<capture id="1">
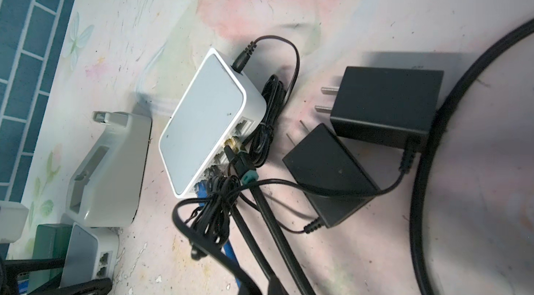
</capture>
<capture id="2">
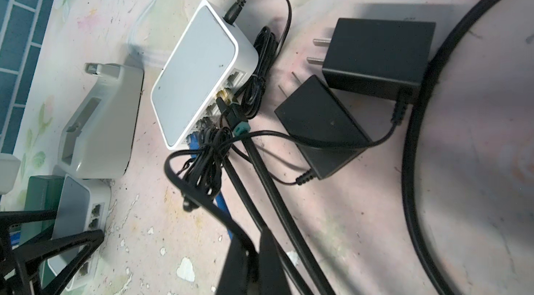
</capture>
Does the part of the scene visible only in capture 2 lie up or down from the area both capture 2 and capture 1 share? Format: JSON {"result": "down"}
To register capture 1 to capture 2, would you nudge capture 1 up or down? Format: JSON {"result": "up"}
